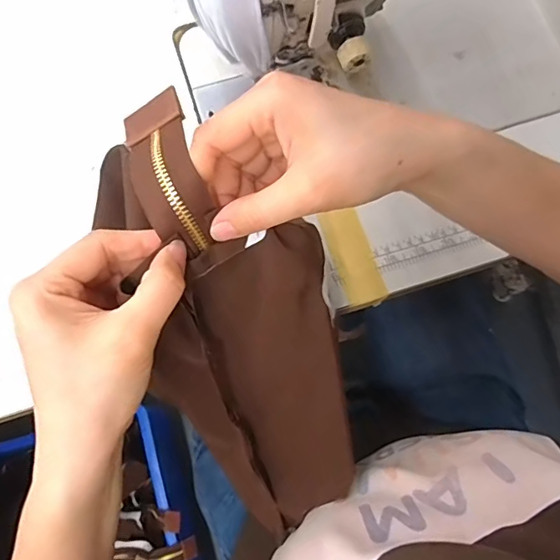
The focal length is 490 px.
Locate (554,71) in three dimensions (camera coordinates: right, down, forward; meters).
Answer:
(0.245, -0.186, 0.435)

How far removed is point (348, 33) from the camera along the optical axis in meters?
0.30

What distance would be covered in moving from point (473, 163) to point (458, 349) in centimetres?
37.5

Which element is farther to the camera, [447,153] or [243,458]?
[243,458]

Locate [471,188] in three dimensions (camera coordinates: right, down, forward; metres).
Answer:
(0.098, -0.047, 0.248)

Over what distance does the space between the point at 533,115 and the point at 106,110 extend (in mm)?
389

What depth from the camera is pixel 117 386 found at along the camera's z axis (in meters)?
0.21

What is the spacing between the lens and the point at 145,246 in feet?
0.77

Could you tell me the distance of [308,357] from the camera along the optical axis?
0.930 ft

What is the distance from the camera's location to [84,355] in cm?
20.8

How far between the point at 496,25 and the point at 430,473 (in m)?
0.39

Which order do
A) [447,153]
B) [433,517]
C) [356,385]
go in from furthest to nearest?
[356,385] → [433,517] → [447,153]

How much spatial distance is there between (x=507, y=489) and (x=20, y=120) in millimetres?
482

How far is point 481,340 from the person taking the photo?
0.58 metres

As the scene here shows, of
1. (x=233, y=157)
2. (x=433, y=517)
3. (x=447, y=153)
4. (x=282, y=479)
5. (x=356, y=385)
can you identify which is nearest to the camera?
(x=447, y=153)

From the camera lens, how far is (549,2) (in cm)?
44.2

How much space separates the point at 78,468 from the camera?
21.0cm

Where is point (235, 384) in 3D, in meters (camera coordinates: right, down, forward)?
(-0.025, 0.059, 0.276)

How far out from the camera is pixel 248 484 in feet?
0.99

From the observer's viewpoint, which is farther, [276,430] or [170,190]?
[276,430]

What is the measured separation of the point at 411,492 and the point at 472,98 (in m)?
0.33

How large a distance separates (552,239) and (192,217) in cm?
20.8
